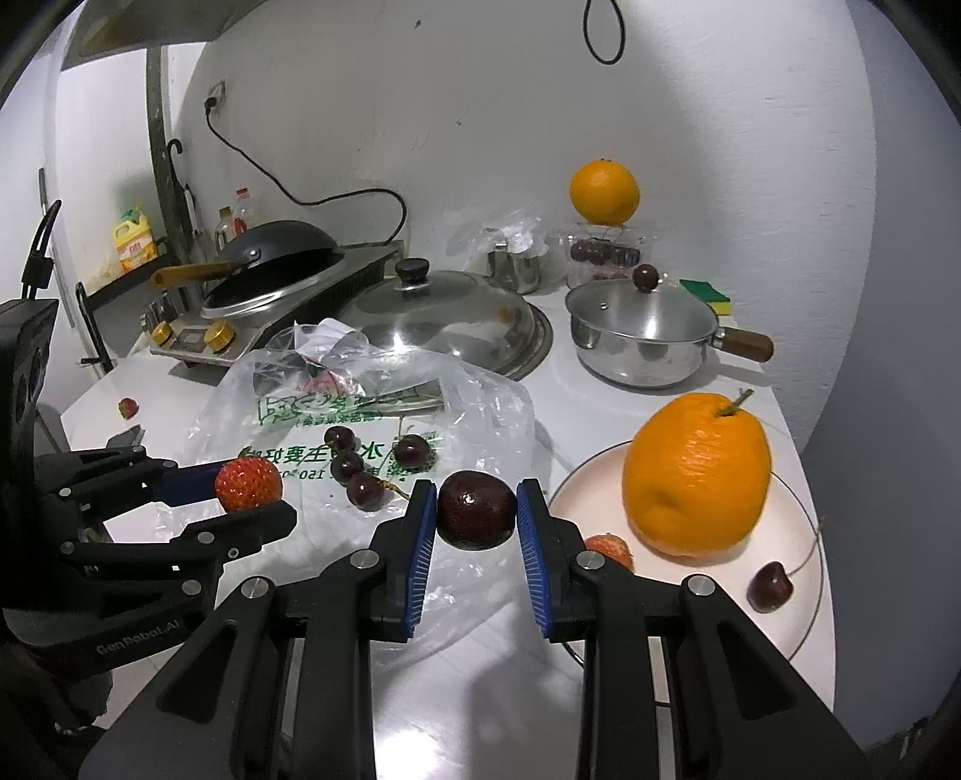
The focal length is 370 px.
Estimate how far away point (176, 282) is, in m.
0.34
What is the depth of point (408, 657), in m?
0.16
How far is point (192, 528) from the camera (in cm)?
10.3
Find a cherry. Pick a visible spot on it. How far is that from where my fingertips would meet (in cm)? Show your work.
Where the fingertips would meet: at (479, 494), depth ≈ 12.9 cm
Cherry: at (477, 509), depth ≈ 11.1 cm
Forward = object depth - fingertip depth = 11.1 - 12.9 = -1.8 cm
Right of the fingertips ≈ -0.1 cm
Down from the fingertips ≈ 0.0 cm
Straight-line distance = sqrt(forward^2 + right^2 + down^2) = sqrt((-1.8)^2 + (-0.1)^2 + 0.0^2) = 1.8 cm
